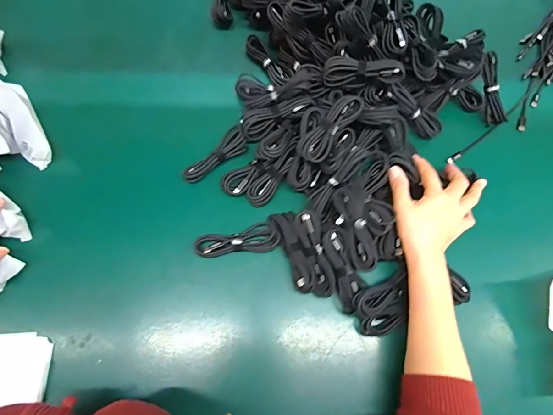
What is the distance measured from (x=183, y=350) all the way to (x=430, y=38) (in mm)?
578

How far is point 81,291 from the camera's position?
0.46 metres

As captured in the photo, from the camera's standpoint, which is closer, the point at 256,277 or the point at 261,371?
the point at 261,371

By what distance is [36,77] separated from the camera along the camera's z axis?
552 mm

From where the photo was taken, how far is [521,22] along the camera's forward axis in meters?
0.63

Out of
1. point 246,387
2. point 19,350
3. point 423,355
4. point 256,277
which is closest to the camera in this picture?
point 423,355

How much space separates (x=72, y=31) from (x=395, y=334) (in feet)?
2.32

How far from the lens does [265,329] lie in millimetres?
446

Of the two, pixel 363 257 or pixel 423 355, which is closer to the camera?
pixel 423 355

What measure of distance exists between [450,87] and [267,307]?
0.43 metres

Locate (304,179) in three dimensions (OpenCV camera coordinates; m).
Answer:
(0.038, -0.038, 0.460)

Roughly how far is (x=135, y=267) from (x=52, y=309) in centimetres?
11.1

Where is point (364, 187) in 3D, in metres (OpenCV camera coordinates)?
(0.121, -0.028, 0.464)

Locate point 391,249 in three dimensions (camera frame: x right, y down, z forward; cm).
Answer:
(15.1, 5.6, 44.2)

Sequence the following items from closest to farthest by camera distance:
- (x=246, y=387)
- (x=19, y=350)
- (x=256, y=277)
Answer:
1. (x=246, y=387)
2. (x=256, y=277)
3. (x=19, y=350)

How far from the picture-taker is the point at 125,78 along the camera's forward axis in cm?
56.3

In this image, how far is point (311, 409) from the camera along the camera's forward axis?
1.355 ft

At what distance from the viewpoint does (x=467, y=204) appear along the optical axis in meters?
0.46

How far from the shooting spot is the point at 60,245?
1.543ft

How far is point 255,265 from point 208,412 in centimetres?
18.7

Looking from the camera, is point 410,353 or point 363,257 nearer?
point 410,353

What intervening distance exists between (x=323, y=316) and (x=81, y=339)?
31.2cm

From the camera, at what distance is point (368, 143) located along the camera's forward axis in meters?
0.50
